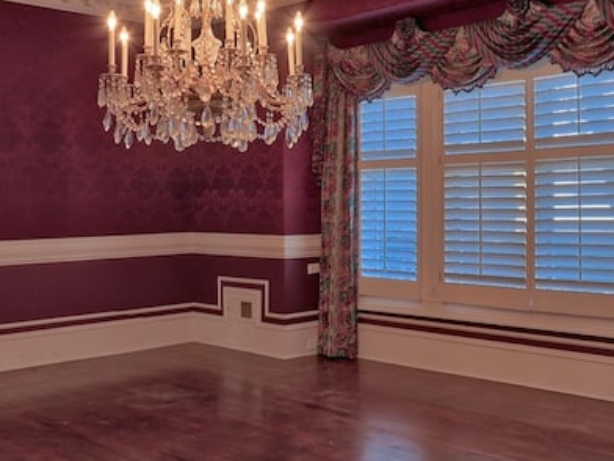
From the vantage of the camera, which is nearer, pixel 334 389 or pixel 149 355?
pixel 334 389

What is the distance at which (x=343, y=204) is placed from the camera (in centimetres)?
603

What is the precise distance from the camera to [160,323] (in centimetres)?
663

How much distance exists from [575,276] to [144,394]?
9.29 feet

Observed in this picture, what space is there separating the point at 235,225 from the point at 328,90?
4.54ft

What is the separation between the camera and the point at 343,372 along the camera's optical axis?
18.5 ft

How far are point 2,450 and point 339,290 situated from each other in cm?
287

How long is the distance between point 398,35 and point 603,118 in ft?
4.93

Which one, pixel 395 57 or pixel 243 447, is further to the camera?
pixel 395 57

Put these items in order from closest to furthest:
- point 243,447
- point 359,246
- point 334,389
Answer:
1. point 243,447
2. point 334,389
3. point 359,246

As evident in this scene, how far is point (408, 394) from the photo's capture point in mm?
5005

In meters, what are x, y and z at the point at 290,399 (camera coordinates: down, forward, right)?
(1.04, 4.89, -0.10)

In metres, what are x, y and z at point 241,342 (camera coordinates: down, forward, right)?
(0.91, 6.42, -0.53)

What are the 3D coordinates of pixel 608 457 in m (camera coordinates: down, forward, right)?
(1.08, 3.83, 1.44)

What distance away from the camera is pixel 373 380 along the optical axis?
5.38m

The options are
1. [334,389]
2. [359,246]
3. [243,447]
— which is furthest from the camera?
[359,246]

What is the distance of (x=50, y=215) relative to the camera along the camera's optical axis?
595 cm

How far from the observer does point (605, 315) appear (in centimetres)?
488

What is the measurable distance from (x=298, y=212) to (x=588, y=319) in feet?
7.61

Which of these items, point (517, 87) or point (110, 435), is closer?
point (110, 435)

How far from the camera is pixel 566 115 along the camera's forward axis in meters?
5.02

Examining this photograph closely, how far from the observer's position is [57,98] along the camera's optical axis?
5948mm

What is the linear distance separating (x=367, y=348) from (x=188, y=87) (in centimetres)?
348
